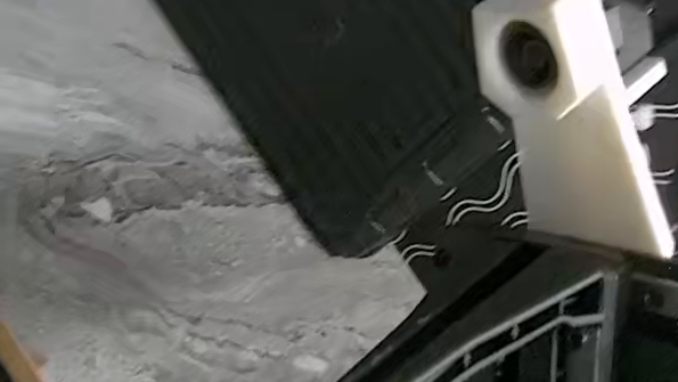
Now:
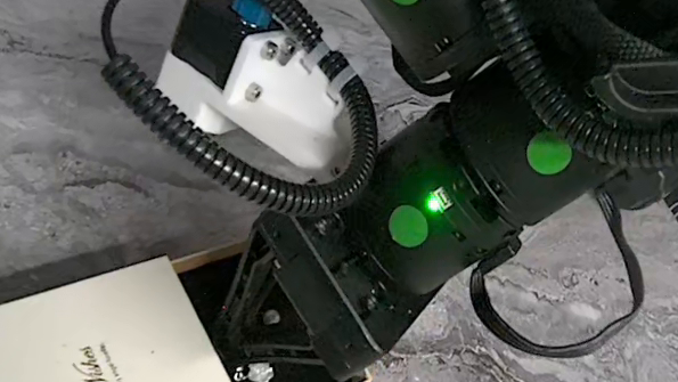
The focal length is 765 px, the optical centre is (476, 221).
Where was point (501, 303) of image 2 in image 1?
[218, 365]
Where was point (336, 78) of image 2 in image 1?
moved
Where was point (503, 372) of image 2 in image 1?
out of view
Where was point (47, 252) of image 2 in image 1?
out of view
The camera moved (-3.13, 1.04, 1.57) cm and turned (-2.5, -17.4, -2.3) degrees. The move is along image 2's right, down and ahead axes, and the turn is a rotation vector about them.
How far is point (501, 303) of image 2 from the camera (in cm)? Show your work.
Same point in image 1: (218, 365)
Lens distortion: small, but non-square pixels can throw off triangulation
Estimated depth ≈ 52.0 cm
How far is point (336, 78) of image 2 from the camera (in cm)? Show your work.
Same point in image 1: it moved, so can't triangulate
Estimated depth ≈ 26.2 cm
